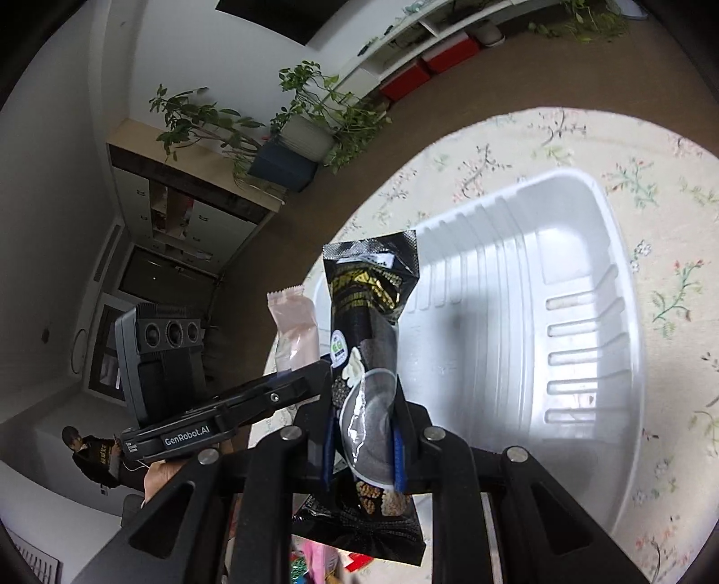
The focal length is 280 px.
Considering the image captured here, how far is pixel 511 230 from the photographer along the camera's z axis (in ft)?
0.52

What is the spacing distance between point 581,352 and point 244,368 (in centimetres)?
244.7

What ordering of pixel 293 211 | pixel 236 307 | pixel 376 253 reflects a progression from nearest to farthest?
pixel 376 253
pixel 293 211
pixel 236 307

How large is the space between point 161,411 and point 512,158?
0.30m

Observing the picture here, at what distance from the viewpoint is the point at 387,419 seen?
90 millimetres

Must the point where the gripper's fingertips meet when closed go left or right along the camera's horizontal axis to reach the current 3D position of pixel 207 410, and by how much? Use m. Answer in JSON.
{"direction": "left", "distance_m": 0.077}

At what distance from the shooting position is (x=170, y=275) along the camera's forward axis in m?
4.52

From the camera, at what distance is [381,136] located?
58.62 inches

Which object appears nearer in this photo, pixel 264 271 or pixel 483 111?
pixel 483 111

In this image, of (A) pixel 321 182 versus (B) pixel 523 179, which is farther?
(A) pixel 321 182

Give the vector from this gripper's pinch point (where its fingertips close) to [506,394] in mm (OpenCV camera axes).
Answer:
(84, 11, 11)

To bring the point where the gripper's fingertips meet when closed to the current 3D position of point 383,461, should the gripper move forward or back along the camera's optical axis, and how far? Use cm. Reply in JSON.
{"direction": "back", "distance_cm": 4.7}

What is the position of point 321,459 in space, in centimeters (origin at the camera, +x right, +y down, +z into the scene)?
(-1.1, 4.3, 7.2)

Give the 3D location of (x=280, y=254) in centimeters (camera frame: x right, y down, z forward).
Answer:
(-68.6, -49.3, 226.4)

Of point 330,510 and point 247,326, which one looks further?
point 247,326

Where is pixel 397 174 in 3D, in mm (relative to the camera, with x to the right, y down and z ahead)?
(44, -164, 299)

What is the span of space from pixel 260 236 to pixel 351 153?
1.80 m

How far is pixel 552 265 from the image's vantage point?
137 millimetres

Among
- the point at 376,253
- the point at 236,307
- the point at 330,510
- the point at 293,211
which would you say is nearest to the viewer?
the point at 330,510

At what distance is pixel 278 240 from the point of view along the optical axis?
8.034ft

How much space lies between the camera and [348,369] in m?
0.10

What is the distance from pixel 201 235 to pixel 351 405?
444.5cm

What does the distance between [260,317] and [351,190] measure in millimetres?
1290

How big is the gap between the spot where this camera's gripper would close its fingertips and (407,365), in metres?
0.09

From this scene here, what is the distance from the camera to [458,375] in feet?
0.56

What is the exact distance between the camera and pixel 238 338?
265.1cm

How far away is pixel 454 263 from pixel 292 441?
0.563 feet
